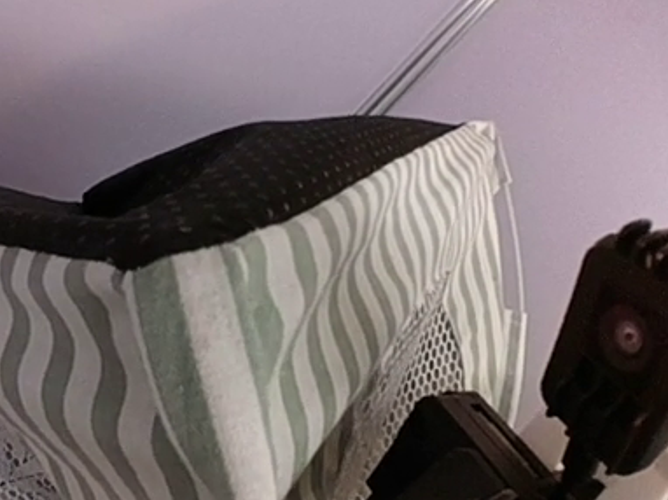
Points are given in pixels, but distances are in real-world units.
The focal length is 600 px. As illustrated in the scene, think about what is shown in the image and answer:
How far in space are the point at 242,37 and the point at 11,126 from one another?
0.286 meters

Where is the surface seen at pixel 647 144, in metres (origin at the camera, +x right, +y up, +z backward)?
(0.448, 0.152, -0.765)

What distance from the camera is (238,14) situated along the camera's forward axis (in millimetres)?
641

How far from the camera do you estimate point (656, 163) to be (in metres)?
0.759

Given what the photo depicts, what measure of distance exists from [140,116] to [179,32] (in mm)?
118

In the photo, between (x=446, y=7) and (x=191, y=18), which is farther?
(x=446, y=7)

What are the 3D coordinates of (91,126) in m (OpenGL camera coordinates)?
(-0.275, 0.145, -0.636)

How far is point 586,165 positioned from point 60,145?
70.3 centimetres

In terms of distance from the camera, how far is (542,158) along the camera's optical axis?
842 mm

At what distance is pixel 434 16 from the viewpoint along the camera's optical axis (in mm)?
869

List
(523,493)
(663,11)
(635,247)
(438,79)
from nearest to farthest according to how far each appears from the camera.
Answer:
(635,247)
(523,493)
(663,11)
(438,79)

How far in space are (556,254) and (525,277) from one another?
5.8 cm

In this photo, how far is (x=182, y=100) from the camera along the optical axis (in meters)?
0.697

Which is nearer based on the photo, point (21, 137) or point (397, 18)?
point (21, 137)

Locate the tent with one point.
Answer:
(21, 343)

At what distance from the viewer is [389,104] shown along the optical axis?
95.5cm

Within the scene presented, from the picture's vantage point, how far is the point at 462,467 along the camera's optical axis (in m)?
0.150

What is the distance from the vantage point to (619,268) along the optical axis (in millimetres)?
118
